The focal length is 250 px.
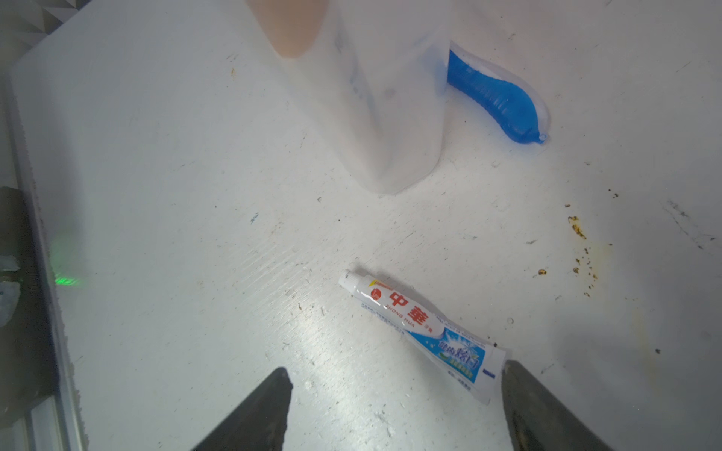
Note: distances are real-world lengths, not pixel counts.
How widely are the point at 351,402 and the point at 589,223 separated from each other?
7.00 inches

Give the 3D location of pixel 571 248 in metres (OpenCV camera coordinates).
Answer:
(0.114, 0.007, 0.152)

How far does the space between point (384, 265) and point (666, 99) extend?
207 millimetres

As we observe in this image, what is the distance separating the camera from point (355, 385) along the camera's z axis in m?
0.157

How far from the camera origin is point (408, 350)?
0.156 m

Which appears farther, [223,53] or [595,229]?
[223,53]

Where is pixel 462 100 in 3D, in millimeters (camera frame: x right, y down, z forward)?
(60, -93, 185)

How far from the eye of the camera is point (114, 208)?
0.743ft

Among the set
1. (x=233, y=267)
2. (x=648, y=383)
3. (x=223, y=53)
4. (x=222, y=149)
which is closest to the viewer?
(x=648, y=383)

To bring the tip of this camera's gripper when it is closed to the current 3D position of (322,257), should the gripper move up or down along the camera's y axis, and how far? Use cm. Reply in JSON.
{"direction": "up", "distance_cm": 3.7}

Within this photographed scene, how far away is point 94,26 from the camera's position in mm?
295

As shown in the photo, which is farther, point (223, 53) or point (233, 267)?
point (223, 53)

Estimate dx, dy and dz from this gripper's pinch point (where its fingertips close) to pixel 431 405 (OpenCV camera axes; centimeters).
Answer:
(2.8, 4.2, 5.2)

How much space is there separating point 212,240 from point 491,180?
213 mm

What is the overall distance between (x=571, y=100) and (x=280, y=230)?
22.2 centimetres

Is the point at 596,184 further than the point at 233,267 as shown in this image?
No

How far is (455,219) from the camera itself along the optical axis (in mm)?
167

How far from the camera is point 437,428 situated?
14.4cm

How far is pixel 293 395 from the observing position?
162mm

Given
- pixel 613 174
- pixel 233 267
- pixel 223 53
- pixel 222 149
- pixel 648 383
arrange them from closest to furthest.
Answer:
pixel 648 383, pixel 613 174, pixel 233 267, pixel 222 149, pixel 223 53

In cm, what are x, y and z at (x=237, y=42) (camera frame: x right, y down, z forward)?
(-13.9, -17.5, 24.3)

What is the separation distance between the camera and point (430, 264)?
0.164 metres

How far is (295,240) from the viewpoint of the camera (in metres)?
0.185

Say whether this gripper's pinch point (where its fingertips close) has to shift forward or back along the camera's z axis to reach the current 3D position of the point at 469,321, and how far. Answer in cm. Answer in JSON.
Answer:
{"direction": "forward", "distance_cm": 5.8}

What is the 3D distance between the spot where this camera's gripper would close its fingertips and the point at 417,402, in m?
0.071

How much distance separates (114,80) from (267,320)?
30.3cm

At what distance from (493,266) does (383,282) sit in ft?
0.228
